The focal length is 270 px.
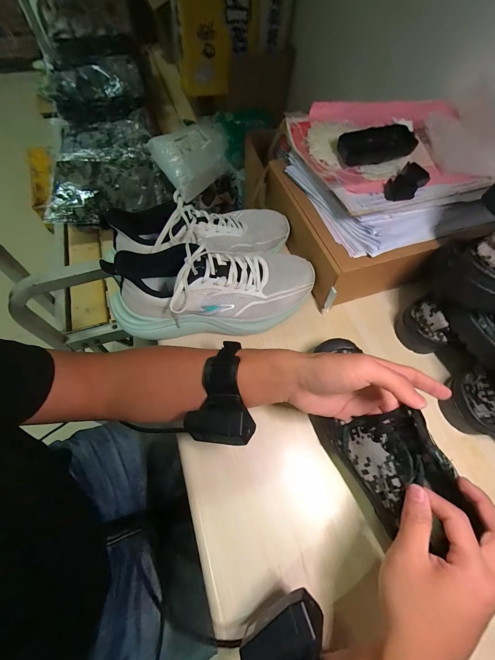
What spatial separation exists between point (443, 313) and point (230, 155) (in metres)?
0.827

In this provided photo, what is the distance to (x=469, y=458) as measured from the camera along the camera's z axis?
33.8 cm

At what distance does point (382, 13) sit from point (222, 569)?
1.484 m

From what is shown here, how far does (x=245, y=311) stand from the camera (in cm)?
37.6

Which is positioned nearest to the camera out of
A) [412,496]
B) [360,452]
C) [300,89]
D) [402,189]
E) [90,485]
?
[412,496]

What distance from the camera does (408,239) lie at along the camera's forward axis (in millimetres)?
384

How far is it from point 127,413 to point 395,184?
45.5cm

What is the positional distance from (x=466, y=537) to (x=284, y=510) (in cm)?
16.6

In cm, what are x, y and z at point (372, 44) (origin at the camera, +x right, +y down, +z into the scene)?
(44.3, -101.5, 97.5)

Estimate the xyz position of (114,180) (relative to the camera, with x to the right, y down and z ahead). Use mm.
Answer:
(-456, -512, 939)

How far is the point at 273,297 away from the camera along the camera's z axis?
38.1cm

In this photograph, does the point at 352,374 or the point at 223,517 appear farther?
the point at 223,517

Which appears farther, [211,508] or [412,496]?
[211,508]

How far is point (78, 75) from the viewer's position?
114.8 cm

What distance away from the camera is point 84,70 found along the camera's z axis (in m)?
1.159

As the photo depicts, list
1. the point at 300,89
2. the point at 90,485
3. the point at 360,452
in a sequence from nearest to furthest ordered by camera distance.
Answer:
the point at 360,452 → the point at 90,485 → the point at 300,89

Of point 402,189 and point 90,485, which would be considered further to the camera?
point 90,485

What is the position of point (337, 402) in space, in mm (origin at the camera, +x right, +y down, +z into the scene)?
(94, 76, 288)

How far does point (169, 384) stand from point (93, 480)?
301mm

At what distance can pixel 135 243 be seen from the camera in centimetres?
36.8

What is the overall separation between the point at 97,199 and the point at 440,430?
1.085 m

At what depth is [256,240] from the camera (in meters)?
0.420

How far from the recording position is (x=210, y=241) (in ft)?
1.323
